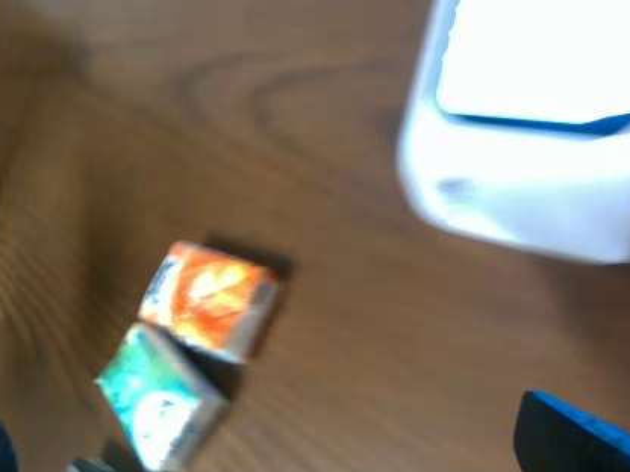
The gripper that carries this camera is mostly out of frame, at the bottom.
left or right of the jaws: the orange packet @ 212,292
left
how far the teal packet @ 168,406 from gripper fingers
Measure in cm.
18.1 centimeters
Tell me whether the jaws would still fall short of the orange packet @ 212,292 once pushed 35 centimeters along their axis.
no
